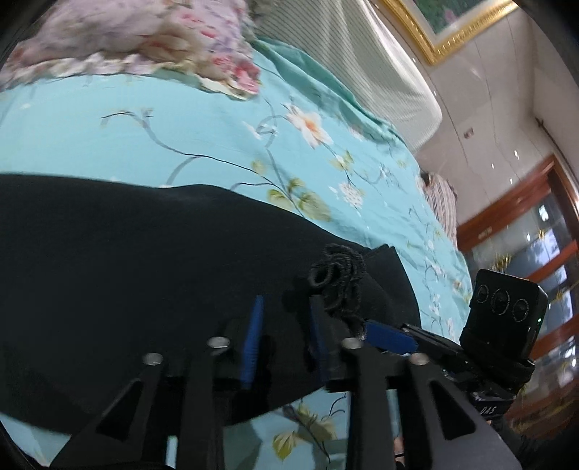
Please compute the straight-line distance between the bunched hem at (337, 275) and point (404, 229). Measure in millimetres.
331

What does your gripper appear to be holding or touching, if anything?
bunched black fabric

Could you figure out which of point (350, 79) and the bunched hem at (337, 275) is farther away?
point (350, 79)

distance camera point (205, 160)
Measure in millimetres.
195

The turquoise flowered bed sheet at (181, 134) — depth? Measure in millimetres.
188

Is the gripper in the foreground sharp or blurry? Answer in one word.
blurry

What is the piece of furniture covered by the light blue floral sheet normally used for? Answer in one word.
sleeping

